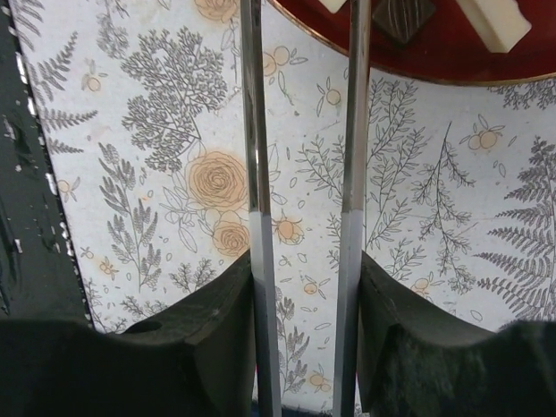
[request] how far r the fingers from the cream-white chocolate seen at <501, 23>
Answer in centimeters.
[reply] 14.1 centimeters from the fingertips.
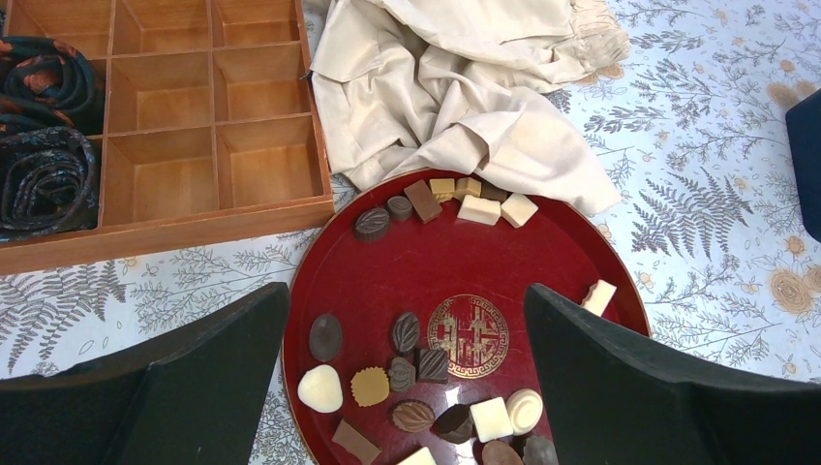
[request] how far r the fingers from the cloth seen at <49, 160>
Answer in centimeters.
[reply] 34.0 centimeters from the fingertips.
